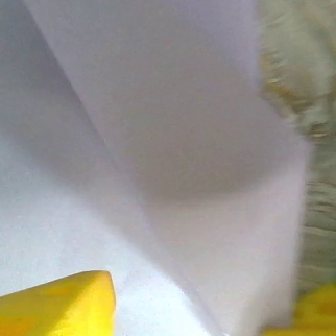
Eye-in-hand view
[request] To line the hand up with the paper at (97, 149), how far left or right, and how far up or down, in m? No need to be exact. Number only. Count right and up as positive.
[reply] (-0.04, +0.02)
[request] What distance along the pointing axis separates the jaws from the paper at (97, 149), in m? No need to be exact. Number only.
[reply] 0.03
